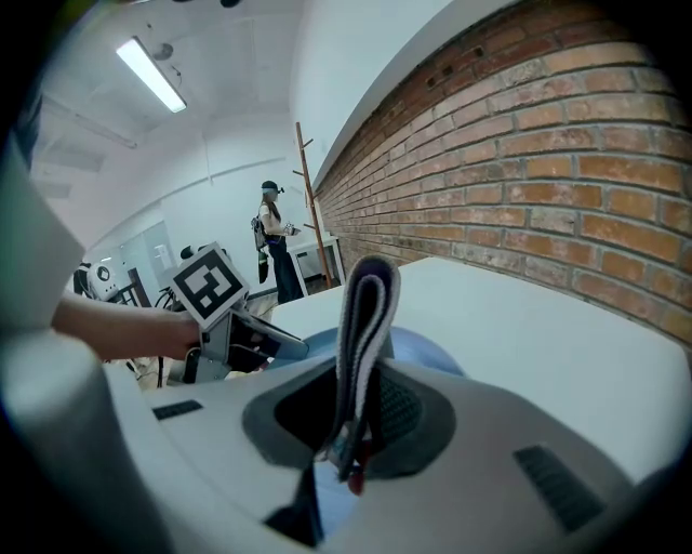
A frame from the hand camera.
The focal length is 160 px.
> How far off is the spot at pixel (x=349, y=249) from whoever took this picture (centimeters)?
Approximately 161.3 centimeters.
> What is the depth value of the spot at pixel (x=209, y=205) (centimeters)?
Looks like 192.7 centimeters.
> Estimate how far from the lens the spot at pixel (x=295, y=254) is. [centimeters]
Roughly 174.4 centimeters.
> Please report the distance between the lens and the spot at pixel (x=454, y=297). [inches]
Maybe 13.2 inches.
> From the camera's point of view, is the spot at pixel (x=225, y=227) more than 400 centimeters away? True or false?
false
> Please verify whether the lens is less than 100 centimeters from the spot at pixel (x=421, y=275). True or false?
true
